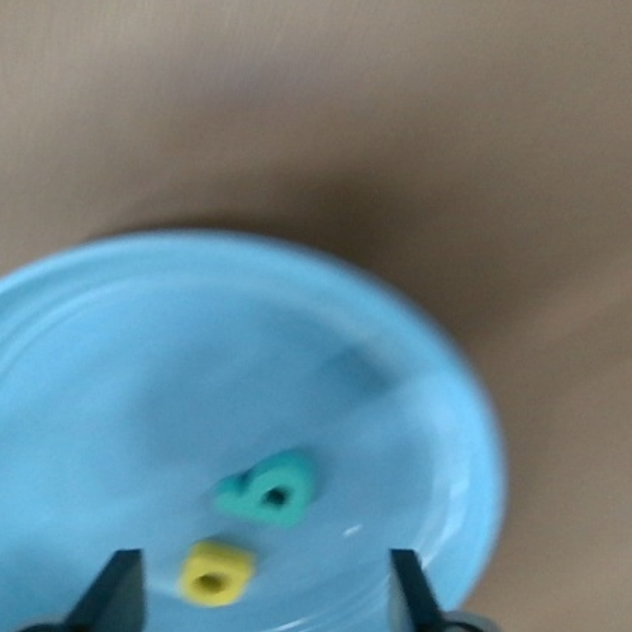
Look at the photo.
The sideways correction needed to align the end effector with the blue plate seen at 42,440 is 74 mm left.
In the camera picture, the jaws need to travel toward the blue plate seen at 42,440 by going up.
For the fingertips to be even with the blue plate seen at 42,440, the arm must advance 27 mm.
